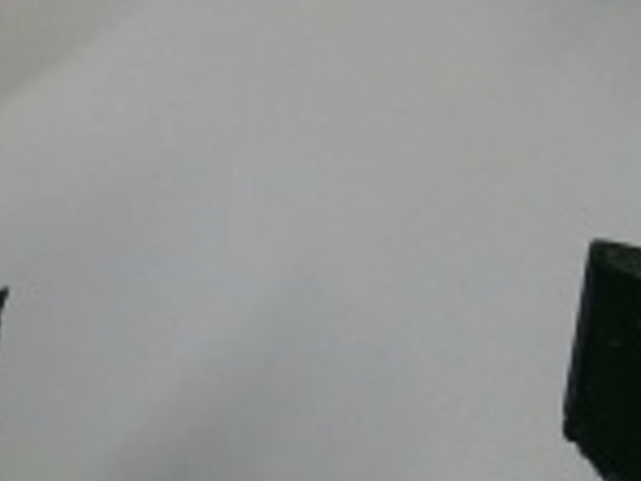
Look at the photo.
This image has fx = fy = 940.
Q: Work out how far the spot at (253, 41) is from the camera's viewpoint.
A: ~11.0 inches
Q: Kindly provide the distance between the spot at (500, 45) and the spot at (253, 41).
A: ~3.2 inches
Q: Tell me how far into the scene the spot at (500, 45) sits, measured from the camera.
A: ~12.2 inches
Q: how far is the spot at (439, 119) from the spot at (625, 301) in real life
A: ~7.4 inches
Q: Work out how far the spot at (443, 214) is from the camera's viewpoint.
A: ~10.2 inches
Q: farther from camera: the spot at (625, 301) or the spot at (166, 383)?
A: the spot at (166, 383)
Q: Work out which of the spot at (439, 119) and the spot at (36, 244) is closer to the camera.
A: the spot at (36, 244)
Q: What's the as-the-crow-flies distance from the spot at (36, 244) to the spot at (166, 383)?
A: ~1.8 inches
